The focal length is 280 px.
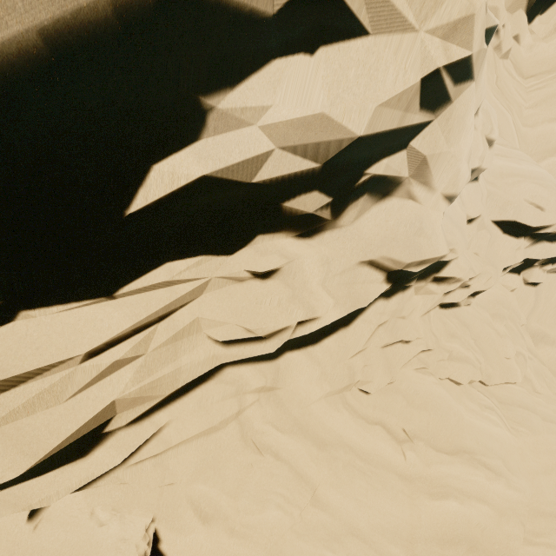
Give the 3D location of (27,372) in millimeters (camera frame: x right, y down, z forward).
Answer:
(-3317, 1248, 3680)

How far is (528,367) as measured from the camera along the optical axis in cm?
1317

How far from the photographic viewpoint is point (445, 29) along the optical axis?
3.62m

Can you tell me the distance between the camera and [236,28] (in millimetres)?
2777

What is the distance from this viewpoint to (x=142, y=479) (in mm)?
6566

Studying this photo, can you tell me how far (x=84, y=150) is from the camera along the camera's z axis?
2.64 metres

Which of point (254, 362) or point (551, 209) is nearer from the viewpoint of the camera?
point (254, 362)

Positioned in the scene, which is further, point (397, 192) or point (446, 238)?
point (446, 238)

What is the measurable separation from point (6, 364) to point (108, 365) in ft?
3.78

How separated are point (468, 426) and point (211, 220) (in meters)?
12.1

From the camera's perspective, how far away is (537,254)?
37.3 ft

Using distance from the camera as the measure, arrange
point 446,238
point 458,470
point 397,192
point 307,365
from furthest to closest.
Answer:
point 458,470 → point 307,365 → point 446,238 → point 397,192

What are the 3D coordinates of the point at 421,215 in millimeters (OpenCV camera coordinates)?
(2958, -1278, 5719)

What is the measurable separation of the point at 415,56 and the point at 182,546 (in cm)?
1141

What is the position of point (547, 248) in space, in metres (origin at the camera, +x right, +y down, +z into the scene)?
(10.86, -1.21, 11.19)

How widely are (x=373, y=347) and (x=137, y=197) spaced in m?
8.46

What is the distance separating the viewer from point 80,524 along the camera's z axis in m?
6.43

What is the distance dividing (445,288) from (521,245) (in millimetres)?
4192

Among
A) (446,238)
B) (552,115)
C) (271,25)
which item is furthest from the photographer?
(552,115)

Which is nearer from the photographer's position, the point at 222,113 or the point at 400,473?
the point at 222,113

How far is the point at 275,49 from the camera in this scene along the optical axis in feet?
10.9

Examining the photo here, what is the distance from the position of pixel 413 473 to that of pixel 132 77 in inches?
509

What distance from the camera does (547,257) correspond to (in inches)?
449
